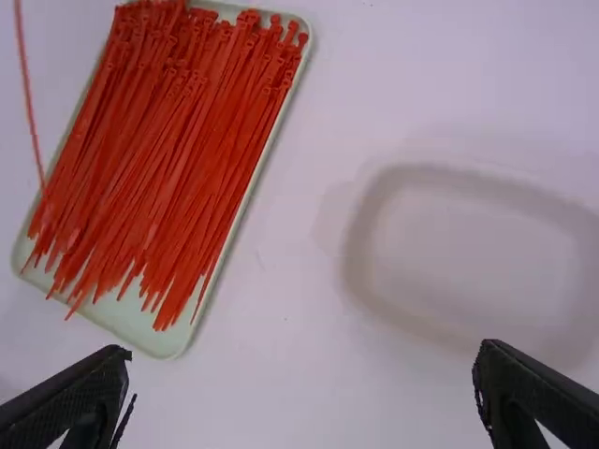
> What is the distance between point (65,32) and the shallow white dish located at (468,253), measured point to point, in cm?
About 56 cm.
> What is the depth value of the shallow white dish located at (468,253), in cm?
The camera is 30 cm from the shallow white dish located at (468,253).
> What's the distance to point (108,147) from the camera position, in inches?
Point (108,147) sits about 16 in away.
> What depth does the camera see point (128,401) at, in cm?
Its depth is about 36 cm.
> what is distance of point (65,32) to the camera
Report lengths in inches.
Depth: 19 in.
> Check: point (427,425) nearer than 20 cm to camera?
nope
